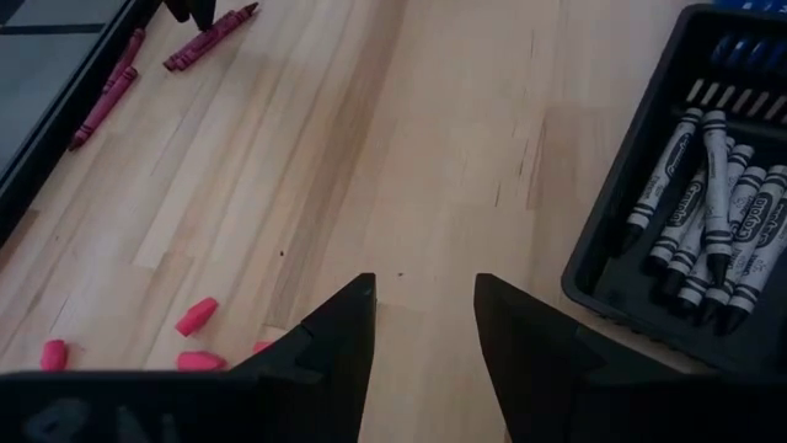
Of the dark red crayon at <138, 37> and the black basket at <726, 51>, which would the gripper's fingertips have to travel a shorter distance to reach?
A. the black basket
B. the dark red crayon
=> A
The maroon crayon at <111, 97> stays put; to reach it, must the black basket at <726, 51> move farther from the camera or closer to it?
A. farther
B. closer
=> A
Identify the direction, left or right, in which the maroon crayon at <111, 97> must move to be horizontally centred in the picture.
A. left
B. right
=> B
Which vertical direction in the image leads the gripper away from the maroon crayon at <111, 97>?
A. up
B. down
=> B
